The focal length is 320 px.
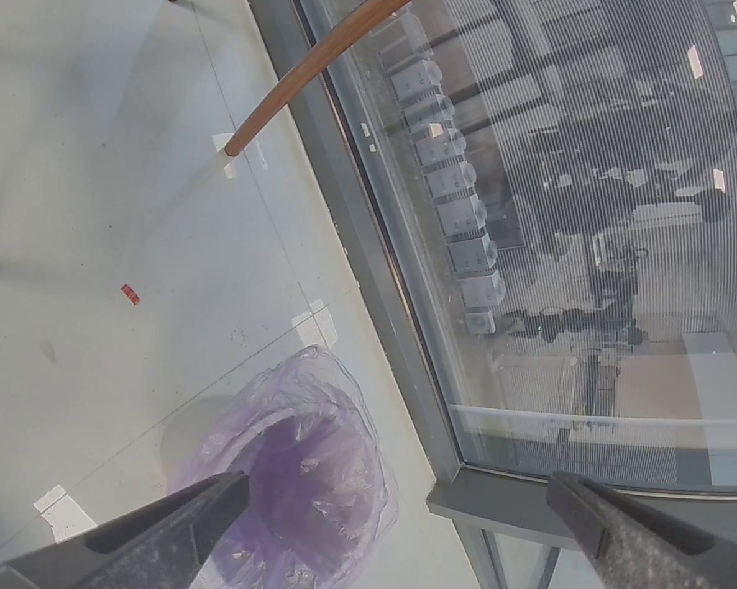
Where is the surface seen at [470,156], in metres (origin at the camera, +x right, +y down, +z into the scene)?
(0.156, -0.218, 0.472)

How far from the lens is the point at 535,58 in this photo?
0.351m

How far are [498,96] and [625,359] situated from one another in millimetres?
466

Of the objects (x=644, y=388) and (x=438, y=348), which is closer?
(x=644, y=388)

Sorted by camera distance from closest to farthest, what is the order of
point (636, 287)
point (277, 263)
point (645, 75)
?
point (645, 75), point (636, 287), point (277, 263)

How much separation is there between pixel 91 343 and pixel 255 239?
0.286 m

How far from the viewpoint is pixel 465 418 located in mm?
705

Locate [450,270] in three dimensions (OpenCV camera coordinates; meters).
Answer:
(0.150, -0.045, 0.582)

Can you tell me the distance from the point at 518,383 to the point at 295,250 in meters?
0.500

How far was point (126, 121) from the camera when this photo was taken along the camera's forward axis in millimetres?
372

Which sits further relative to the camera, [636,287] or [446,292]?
[446,292]

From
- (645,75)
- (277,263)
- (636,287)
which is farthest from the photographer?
(277,263)

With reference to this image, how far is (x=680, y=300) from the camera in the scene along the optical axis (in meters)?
0.357

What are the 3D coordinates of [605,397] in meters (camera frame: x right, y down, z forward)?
(0.435, 0.184, 0.487)

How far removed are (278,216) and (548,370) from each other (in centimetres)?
56.3

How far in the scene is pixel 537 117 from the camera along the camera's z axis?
0.388 metres

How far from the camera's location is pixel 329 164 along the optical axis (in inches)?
22.73

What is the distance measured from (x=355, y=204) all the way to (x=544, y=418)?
578mm

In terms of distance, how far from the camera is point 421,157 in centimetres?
52.2

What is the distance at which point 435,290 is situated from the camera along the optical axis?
0.616m

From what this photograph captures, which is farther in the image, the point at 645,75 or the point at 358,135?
the point at 358,135

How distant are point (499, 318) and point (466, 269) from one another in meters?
0.110

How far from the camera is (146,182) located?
39.5 cm
